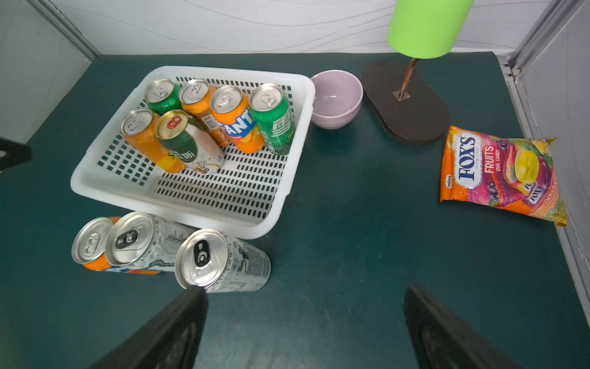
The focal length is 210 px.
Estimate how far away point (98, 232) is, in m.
0.262
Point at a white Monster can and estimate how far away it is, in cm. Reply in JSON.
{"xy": [222, 264], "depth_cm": 20.0}
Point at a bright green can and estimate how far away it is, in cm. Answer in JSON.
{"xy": [271, 113], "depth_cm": 32.0}
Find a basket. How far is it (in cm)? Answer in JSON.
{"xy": [232, 201], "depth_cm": 38.7}
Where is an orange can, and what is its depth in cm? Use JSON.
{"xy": [230, 106], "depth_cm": 32.8}
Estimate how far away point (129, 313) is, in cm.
32.8
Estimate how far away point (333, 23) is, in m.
0.496
